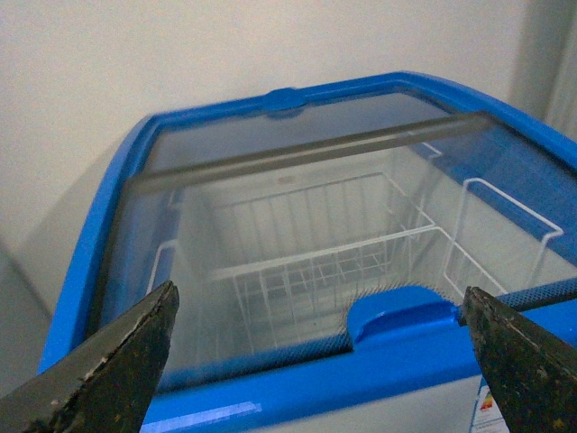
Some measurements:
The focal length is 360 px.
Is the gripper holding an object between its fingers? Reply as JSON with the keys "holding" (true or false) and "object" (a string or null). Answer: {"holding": false, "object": null}
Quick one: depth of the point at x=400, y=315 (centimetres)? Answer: Around 25.0 cm.
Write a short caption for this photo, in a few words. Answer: Blue-framed chest freezer with clear lid
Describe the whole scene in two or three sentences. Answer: A chest-style freezer or display case with a bright blue frame and clear lid panels stands against a pale wall. Its white interior looks empty, and a blue handle sits at the front of the lid. Two dark, textured gripper fingers reach in from the lower left and lower right.
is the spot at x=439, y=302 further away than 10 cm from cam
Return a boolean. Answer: True
